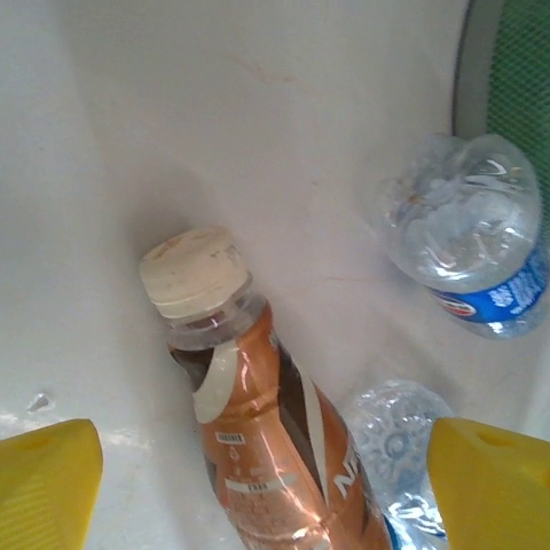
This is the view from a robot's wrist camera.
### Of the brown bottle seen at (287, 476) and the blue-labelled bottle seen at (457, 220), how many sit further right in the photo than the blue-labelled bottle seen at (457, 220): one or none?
none

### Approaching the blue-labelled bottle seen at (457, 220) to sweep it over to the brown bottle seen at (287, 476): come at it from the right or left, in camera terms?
right

